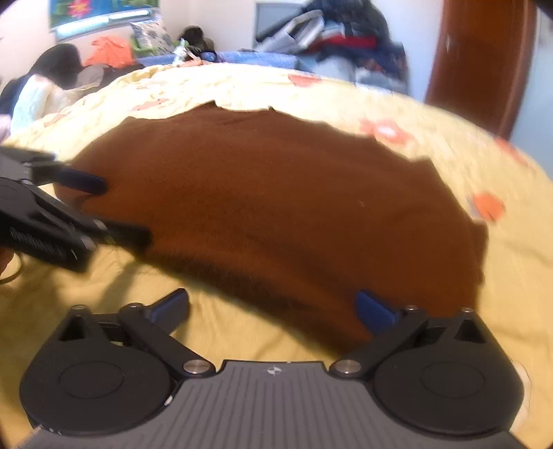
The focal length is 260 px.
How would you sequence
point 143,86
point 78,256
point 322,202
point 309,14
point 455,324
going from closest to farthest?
point 455,324
point 78,256
point 322,202
point 143,86
point 309,14

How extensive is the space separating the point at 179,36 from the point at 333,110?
2.838 meters

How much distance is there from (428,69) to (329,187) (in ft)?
7.725

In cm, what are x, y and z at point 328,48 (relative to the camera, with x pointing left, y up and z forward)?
(-40.1, 134.6, 151.7)

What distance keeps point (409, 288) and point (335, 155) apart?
6.22 inches

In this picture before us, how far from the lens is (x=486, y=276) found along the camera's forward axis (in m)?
0.152

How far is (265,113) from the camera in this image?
321mm

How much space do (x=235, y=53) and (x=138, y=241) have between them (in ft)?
3.600

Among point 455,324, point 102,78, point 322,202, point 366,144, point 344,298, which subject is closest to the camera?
point 455,324

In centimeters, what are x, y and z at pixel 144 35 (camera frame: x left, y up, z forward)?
(117.4, 177.0, 158.5)

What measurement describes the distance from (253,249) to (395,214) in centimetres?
11.4

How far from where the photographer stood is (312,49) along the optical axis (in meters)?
1.528

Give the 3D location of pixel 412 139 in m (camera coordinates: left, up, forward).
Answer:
(-0.209, 0.139, 0.333)

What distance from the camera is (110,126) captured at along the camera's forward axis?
1.077 ft

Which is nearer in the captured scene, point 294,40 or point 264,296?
point 264,296

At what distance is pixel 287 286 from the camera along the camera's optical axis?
0.141 metres

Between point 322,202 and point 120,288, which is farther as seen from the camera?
point 322,202

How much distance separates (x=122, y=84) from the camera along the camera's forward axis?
528 millimetres

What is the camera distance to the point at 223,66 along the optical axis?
2.184 feet

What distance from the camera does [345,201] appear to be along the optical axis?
0.193 metres

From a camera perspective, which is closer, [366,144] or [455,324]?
[455,324]

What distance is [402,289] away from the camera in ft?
0.455

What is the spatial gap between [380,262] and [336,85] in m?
0.549
